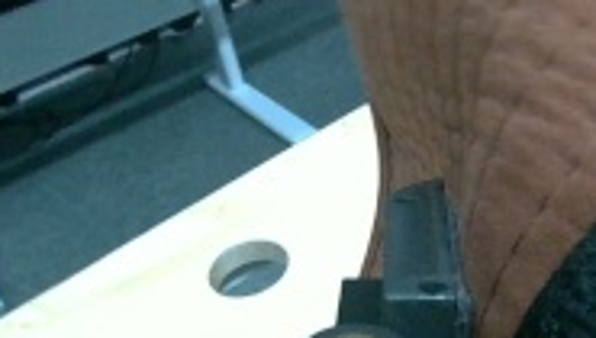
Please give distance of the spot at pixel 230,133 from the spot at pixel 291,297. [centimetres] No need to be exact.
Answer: about 137 cm
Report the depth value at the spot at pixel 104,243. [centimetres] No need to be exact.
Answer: about 151 cm
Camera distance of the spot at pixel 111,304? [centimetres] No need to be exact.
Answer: about 44 cm
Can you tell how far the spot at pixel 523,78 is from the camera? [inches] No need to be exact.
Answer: about 3 in
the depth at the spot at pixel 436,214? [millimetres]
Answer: about 101 mm
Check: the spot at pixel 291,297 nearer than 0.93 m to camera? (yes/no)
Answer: yes
